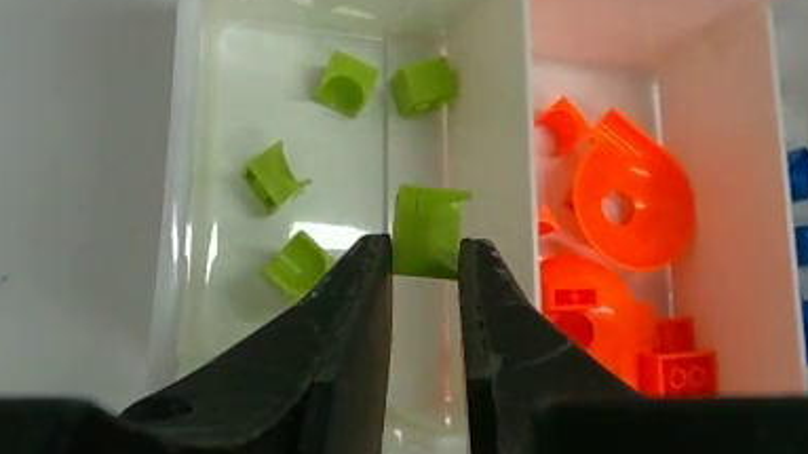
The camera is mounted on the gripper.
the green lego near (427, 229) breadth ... 0.5 in.
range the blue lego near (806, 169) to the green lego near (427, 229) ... 8.6 in.
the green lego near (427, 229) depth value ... 6.3 in.
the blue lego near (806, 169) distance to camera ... 12.9 in.
